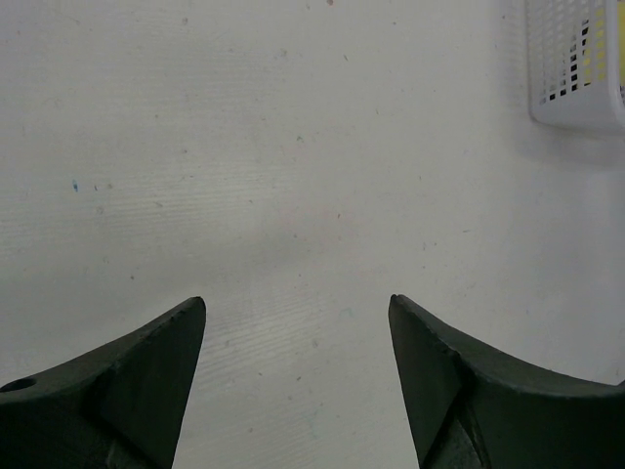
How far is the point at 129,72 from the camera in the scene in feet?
0.791

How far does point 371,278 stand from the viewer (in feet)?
1.095

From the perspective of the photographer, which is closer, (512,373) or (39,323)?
(512,373)

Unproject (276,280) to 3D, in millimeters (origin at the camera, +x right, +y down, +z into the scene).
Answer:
(-32, 33, 289)

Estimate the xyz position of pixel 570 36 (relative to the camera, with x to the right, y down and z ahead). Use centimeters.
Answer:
(26.8, -21.4, 40.0)

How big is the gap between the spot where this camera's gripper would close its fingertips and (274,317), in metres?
0.146

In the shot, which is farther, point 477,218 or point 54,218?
point 477,218

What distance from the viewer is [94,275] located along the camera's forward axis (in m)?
0.229

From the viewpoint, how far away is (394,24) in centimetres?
35.4

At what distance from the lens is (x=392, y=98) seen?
0.351 meters

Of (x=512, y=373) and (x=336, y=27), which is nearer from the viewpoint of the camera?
(x=512, y=373)

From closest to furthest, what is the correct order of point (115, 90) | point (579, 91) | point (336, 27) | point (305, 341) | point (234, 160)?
point (115, 90) < point (234, 160) < point (305, 341) < point (336, 27) < point (579, 91)

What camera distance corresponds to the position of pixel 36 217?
215 mm

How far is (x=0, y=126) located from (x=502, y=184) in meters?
0.444

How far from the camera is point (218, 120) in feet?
0.884

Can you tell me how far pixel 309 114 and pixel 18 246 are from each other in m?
0.214

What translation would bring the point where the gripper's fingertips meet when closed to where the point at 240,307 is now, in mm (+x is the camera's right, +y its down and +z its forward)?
(-48, 26, 126)

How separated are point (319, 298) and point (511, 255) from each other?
10.12 inches

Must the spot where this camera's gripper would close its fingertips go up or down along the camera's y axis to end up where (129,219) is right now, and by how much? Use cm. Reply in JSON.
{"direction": "up", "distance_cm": 3.6}

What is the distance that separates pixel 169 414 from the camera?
0.355 feet

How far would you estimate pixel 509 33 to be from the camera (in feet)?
1.458

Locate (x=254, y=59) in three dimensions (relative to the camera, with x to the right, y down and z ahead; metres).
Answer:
(-0.048, -0.134, 0.284)

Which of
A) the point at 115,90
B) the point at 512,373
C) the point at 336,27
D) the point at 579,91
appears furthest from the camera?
the point at 579,91

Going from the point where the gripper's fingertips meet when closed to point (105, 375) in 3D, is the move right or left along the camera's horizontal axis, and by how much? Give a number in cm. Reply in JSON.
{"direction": "left", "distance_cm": 3.5}

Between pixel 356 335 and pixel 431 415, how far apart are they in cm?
23.0

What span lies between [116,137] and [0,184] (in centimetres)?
6.6

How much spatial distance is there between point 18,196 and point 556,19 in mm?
527
